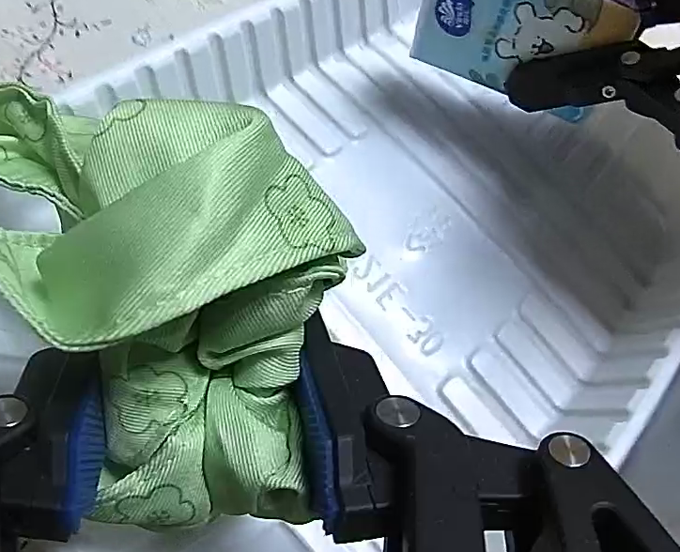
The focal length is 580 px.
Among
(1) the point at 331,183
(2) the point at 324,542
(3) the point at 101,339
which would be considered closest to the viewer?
(3) the point at 101,339

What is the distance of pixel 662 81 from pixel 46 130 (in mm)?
175

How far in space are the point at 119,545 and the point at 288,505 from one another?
0.06 metres

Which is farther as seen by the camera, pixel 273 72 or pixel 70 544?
pixel 273 72

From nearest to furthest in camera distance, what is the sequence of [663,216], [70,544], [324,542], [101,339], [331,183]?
[101,339] < [70,544] < [324,542] < [331,183] < [663,216]

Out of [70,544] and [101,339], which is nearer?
[101,339]

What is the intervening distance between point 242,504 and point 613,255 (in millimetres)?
190

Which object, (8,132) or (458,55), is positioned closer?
(8,132)

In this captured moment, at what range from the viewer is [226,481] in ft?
0.29

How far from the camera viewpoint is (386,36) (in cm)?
24.7

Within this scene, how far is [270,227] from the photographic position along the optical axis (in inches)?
3.26

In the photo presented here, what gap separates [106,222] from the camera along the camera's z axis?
0.251ft

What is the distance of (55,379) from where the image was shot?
0.08 m

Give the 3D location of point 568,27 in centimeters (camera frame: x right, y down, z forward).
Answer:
(8.1, -7.7, 17.2)

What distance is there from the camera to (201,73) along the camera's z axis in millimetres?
190

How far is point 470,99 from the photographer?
24.1 cm

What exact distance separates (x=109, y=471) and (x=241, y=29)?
6.38 inches

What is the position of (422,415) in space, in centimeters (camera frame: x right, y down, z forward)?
(1.3, 2.1, 8.6)

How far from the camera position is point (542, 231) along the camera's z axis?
21.9 centimetres

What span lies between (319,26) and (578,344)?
15.9cm

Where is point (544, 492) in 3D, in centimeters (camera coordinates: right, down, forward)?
(3.0, 3.1, 7.4)

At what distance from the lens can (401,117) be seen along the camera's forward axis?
0.23m

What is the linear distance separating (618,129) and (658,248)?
58 millimetres
